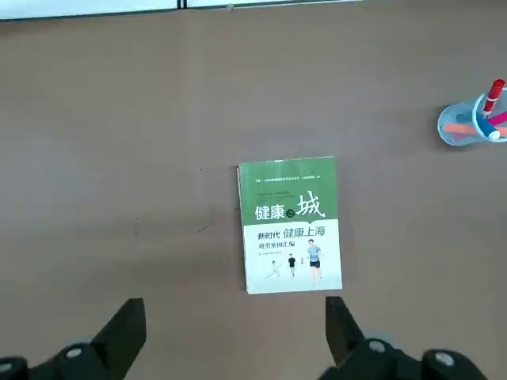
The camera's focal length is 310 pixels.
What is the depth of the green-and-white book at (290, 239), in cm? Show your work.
Actual size ≈ 23.9 cm
Edge pixels: (286, 160), (293, 291)
Size in the image = √((293 - 286)² + (291 - 160)²) = 131 px
Distance = focal length · actual size / size in the image = 310 · 23.9 / 131 = 56.6 cm
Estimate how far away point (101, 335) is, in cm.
10.9
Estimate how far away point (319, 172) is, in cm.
55.1
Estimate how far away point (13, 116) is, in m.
0.577
